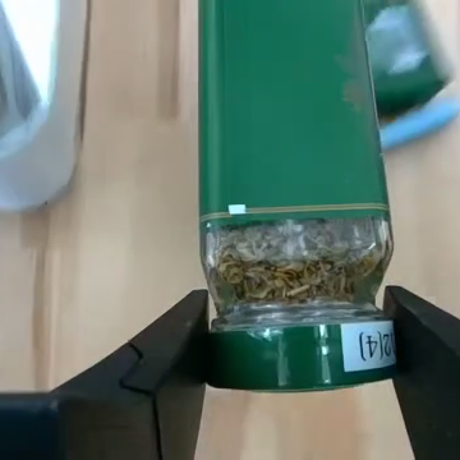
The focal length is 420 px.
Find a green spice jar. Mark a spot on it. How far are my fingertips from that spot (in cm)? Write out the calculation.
Where the fingertips would meet: at (293, 306), depth ≈ 11.0 cm
Green spice jar: at (293, 152), depth ≈ 9.0 cm
Forward = object depth - fingertip depth = 9.0 - 11.0 = -2.0 cm
Right of the fingertips ≈ -0.2 cm
Down from the fingertips ≈ -3.7 cm
Total distance = √(forward² + right² + down²) = √((-2.0)² + (-0.2)² + (-3.7)²) = 4.2 cm
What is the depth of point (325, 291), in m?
0.09
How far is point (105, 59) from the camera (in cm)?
19.9
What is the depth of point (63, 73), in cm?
18.3
